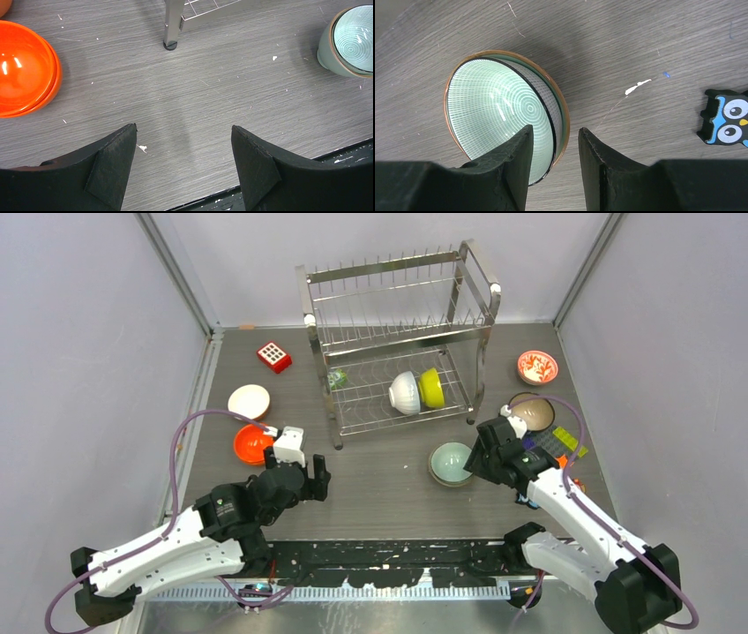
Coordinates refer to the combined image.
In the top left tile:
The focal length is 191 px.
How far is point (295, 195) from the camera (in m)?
0.06
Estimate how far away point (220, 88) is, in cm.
32.1
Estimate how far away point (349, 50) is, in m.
0.34
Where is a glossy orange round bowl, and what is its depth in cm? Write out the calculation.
Position in the image: (23, 70)
Endpoints: (30, 29), (30, 112)
Apparent size = 112 - 29 = 83 px
True size: about 9.7 cm
Distance from the camera = focal length * true size / apparent size = 191 * 9.7 / 83 = 22.3 cm
